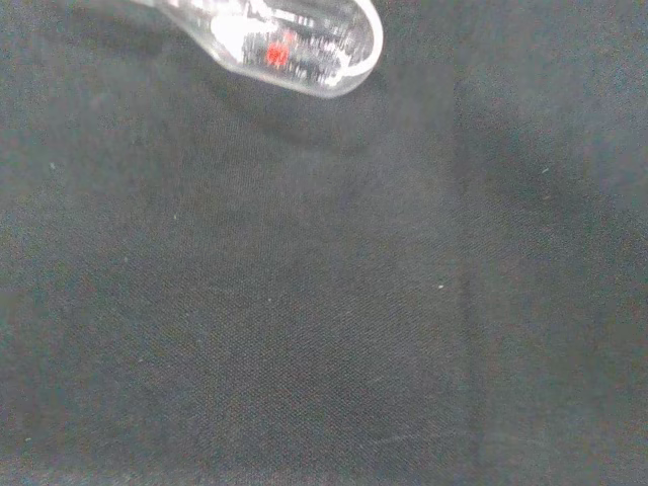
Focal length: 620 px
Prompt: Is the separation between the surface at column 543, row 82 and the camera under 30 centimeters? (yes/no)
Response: Yes.

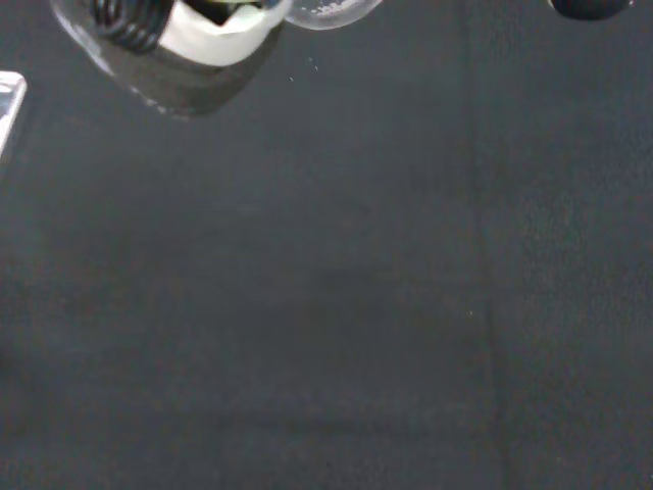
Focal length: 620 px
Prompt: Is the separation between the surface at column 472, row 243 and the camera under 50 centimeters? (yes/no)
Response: Yes.

